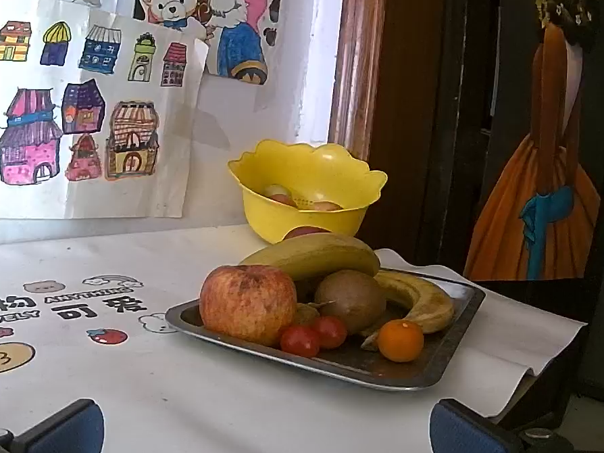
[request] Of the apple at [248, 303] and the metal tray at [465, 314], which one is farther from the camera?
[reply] The metal tray.
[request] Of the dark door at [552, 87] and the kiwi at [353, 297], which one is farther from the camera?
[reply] The dark door.
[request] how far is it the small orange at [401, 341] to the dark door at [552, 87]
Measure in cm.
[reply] 101.7 cm.
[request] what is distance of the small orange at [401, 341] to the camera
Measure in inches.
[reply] 13.5 in.
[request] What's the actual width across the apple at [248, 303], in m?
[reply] 0.067 m.
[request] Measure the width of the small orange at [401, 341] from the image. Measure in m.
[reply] 0.035 m.
